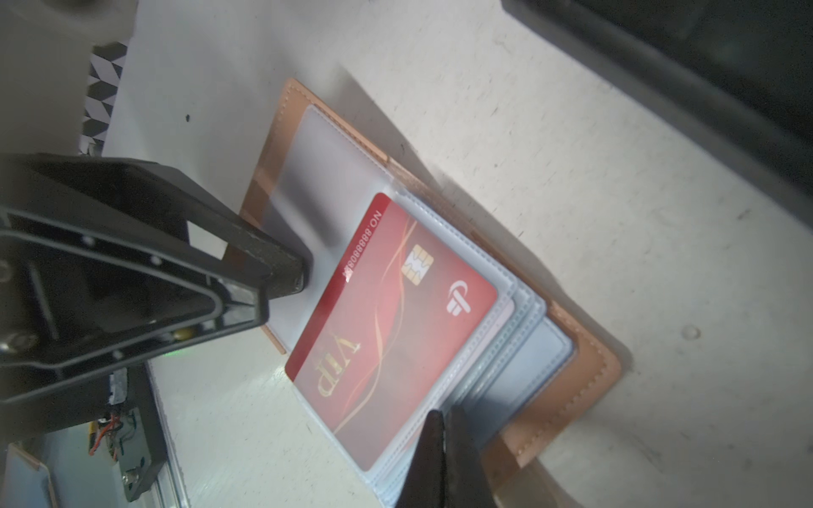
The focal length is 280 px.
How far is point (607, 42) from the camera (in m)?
0.076
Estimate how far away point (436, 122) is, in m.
0.109
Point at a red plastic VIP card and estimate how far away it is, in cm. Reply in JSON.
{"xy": [405, 302], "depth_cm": 9.7}
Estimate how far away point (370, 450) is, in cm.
10.5
